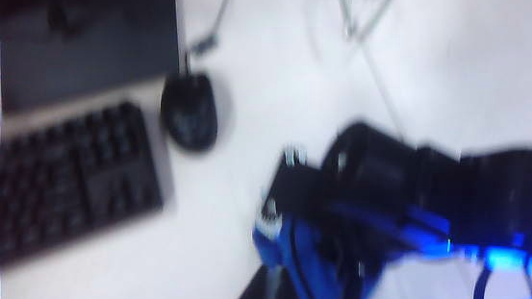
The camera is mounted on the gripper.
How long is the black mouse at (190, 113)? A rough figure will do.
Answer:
100 mm
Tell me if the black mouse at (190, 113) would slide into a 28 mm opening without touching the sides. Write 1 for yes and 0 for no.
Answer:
0
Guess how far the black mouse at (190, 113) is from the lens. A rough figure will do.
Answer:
498 mm
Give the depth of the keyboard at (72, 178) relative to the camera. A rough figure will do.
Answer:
471 mm
